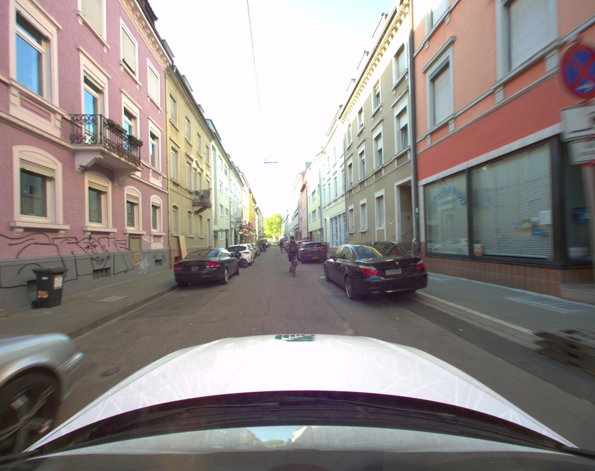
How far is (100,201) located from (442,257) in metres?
12.5

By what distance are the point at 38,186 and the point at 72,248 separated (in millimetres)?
1893

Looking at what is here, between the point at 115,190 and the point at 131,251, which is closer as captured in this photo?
the point at 115,190

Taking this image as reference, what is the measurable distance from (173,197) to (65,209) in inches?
309

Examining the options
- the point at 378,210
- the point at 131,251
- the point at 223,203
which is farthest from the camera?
the point at 223,203

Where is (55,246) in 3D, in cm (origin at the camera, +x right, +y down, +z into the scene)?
(-666, 30, 658)

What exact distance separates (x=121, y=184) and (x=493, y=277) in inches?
513

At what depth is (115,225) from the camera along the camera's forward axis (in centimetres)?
916

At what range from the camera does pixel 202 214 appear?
67.8ft

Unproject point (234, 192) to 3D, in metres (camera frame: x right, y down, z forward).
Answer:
(-10.10, -6.67, 39.09)

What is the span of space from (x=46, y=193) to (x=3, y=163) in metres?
1.48

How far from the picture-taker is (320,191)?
29.6 metres

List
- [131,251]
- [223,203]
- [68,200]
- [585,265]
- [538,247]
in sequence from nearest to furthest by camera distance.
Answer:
[585,265] < [538,247] < [68,200] < [131,251] < [223,203]

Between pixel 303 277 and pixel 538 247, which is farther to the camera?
pixel 303 277

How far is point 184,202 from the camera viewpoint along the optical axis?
16546 millimetres

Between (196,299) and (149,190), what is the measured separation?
785 cm

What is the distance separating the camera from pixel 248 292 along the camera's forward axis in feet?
24.5

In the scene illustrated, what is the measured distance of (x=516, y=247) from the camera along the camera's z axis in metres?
6.36

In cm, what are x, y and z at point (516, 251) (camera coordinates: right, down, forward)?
(550, 41, 632)

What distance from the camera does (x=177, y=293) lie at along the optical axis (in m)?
7.90

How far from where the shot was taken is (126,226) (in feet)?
32.3

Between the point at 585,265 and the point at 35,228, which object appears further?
the point at 35,228

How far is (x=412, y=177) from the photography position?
1055 cm
